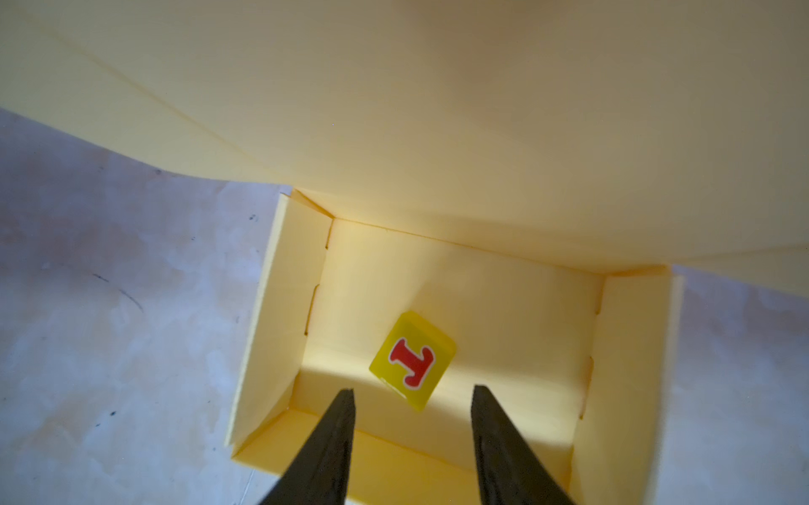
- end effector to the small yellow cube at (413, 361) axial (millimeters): 29
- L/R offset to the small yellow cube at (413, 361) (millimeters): 3 right
